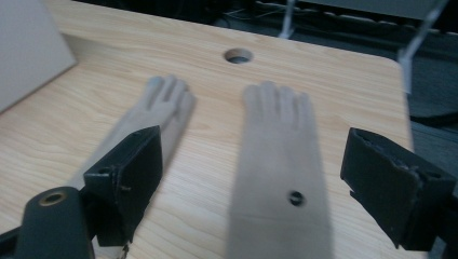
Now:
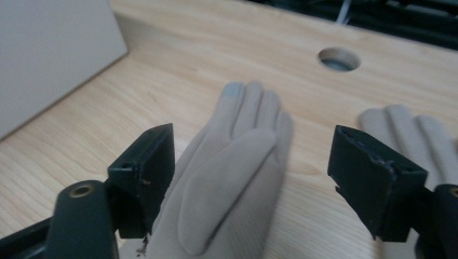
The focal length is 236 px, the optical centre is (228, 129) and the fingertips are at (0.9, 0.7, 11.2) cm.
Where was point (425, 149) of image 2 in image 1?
[274, 105]
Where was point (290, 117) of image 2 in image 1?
[193, 95]
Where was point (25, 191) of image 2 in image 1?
out of view
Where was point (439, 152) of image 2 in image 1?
[281, 110]
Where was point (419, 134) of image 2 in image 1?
[275, 97]
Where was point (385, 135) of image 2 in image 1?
[252, 100]
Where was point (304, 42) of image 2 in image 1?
[214, 46]
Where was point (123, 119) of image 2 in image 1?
[72, 108]
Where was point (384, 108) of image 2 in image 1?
[259, 84]
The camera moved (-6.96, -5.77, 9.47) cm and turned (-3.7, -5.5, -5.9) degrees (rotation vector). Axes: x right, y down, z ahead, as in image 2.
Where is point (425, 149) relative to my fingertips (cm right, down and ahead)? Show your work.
Match in image 1: (274, 105)
Lens distortion: small
Corrected for the turn = (274, 105) rotated by (3.7, 5.5, 5.9) degrees = (302, 95)
Shift in x = 302 - 425 = -123 px
Pixels from centre = 302 - 228 = 74 px
Depth = (focal length * move right - pixels from centre * move ahead) / shift = (236 * (-6.96) - 74 * 9.47) / (-123) = (-1642.56 - 700.78) / (-123) = -2343.34 / (-123) = 19.1 cm
Right of the camera: about 16.1 cm
Down from the camera: about 1.7 cm
From the fingertips = (right, down, depth) - fingertips = (16.1, 1.7, 19.1) - (0.9, 0.7, 11.2) = (15.2, 1.0, 7.9) cm
Between the fingers? no
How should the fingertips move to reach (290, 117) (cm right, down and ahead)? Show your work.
Match in image 1: (193, 95)
Lens distortion: small
Corrected for the turn = (193, 95) rotated by (3.7, 5.5, 5.9) degrees = (220, 77)
Shift in x = 220 - 290 = -70 px
Pixels from centre = 220 - 228 = -8 px
Depth = (focal length * move right - pixels from centre * move ahead) / shift = (236 * (-6.96) - (-8) * 9.47) / (-70) = (-1642.56 - (-75.76)) / (-70) = -1566.8 / (-70) = 22.4 cm
Right of the camera = (x - centre x) * depth / focal length = (290 - 228) * 22.4 / 236 = 5.9 cm
Down from the camera = (y - centre y) * depth / focal length = (117 - 129) * 22.4 / 236 = -1.1 cm
From the fingertips = (right, down, depth) - fingertips = (5.9, -1.1, 22.4) - (0.9, 0.7, 11.2) = (5.0, -1.8, 11.2) cm
Between the fingers? no
